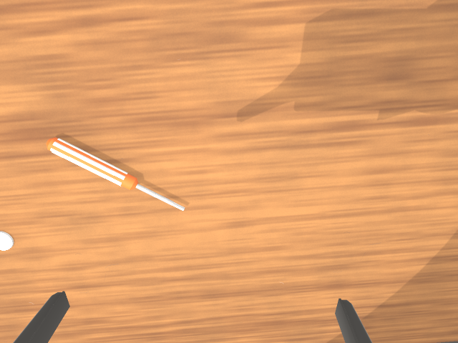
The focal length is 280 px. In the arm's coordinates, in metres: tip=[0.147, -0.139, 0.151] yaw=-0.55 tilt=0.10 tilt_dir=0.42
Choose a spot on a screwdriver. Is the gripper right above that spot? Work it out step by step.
Screwdriver: at (101, 168)
Where the gripper would land: (210, 166)
Gap right in the picture ~ -0.078 m
Gap up in the picture ~ 0.003 m
Picture right, in the arm's axes = (cos(yaw), sin(yaw)) = (cos(-0.55), sin(-0.55)) = (0.853, -0.523)
Picture up, in the arm's axes = (-sin(yaw), cos(yaw)) = (0.523, 0.853)
Move = gap right * picture right + gap up * picture up = -0.078 * (0.853, -0.523) + 0.003 * (0.523, 0.853) = (-0.065, 0.043) m
Goal = tip + move = (0.147, -0.139) + (-0.065, 0.043) = (0.082, -0.096) m
Distance to move = sqrt((-0.065)**2 + 0.043**2) = 0.078 m
Lined up (within 0.02 m)? 0.078 >= 0.02, so no
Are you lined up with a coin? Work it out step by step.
Coin: at (6, 241)
Where the gripper would land: (210, 166)
Gap right in the picture ~ -0.168 m
Gap up in the picture ~ -0.066 m
Picture right, in the arm's axes = (cos(yaw), sin(yaw)) = (cos(-0.55), sin(-0.55)) = (0.853, -0.523)
Picture up, in the arm's axes = (-sin(yaw), cos(yaw)) = (0.523, 0.853)
Move = gap right * picture right + gap up * picture up = -0.168 * (0.853, -0.523) + (-0.066) * (0.523, 0.853) = (-0.178, 0.032) m
Goal = tip + move = (0.147, -0.139) + (-0.178, 0.032) = (-0.031, -0.107) m
Distance to move = sqrt((-0.178)**2 + 0.032**2) = 0.181 m
Lined up (within 0.02 m)? 0.181 >= 0.02, so no
